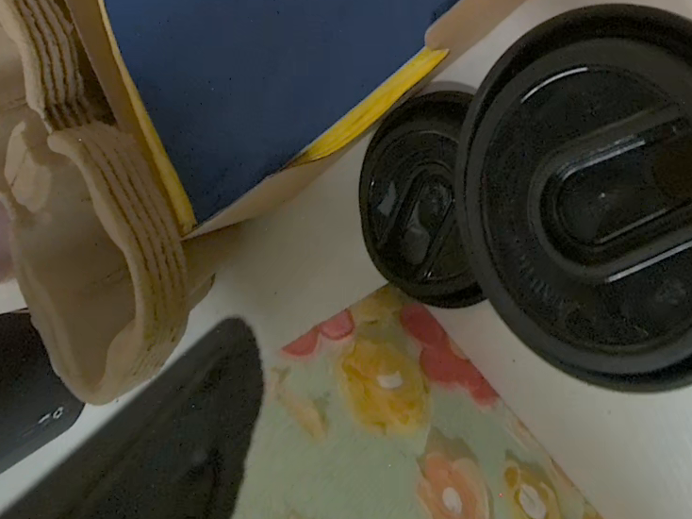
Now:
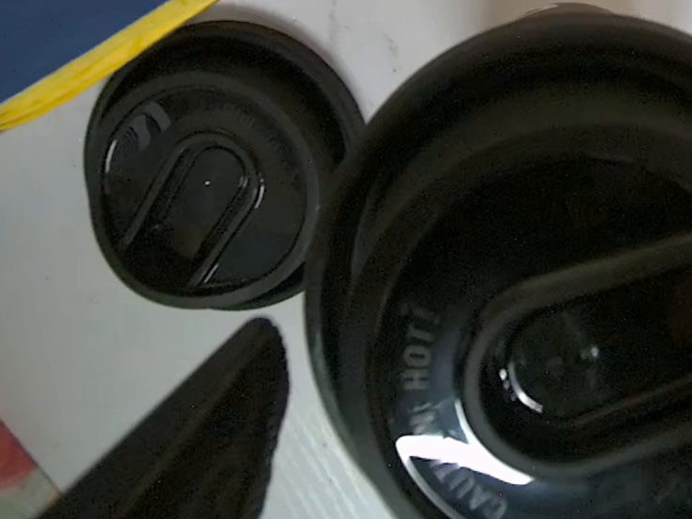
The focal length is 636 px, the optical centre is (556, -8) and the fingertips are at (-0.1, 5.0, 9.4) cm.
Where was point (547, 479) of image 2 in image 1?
[586, 280]
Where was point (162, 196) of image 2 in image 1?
[402, 213]
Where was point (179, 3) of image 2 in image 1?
[414, 64]
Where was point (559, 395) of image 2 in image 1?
[589, 225]
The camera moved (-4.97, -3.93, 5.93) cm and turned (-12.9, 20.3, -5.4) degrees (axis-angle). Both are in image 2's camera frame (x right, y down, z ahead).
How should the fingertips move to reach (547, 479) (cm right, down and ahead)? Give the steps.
In image 1: (586, 280)
Lens distortion: small
Corrected for the turn = (586, 280) rotated by (12.9, -20.3, 5.4) degrees = (339, 121)
Shift in y = 121 - 479 = -358 px
Pixels from centre = 121 - (-8) = 129 px
Depth = (focal length * move down - pixels from centre * move ahead) / shift = (636 * (-3.93) - 129 * 5.93) / (-358) = (-2499.48 - 764.97) / (-358) = -3264.45 / (-358) = 9.1 cm
Right of the camera ~ -0.2 cm
Down from the camera ~ 6.6 cm
From the fingertips = (right, down, depth) - fingertips = (-0.2, 6.6, 9.1) - (-0.1, 5.0, 9.4) = (-0.1, 1.6, -0.3) cm
If I closed now, would that point be between the fingertips? maybe
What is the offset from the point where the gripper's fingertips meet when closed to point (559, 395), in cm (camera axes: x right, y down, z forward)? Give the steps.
In image 1: (589, 225)
Lens distortion: small
Corrected for the turn = (589, 225) rotated by (12.9, -20.3, 5.4) degrees = (346, 70)
Shift in y = 70 - 395 = -325 px
Pixels from centre = 70 - (-8) = 78 px
Depth = (focal length * move down - pixels from centre * move ahead) / shift = (636 * (-3.93) - 78 * 5.93) / (-325) = (-2499.48 - 462.54) / (-325) = -2962.02 / (-325) = 9.1 cm
Right of the camera ~ 0.0 cm
Down from the camera ~ 5.4 cm
From the fingertips = (right, down, depth) - fingertips = (0.0, 5.4, 9.1) - (-0.1, 5.0, 9.4) = (0.1, 0.4, -0.3) cm
If I closed now, would that point be between the fingertips? yes
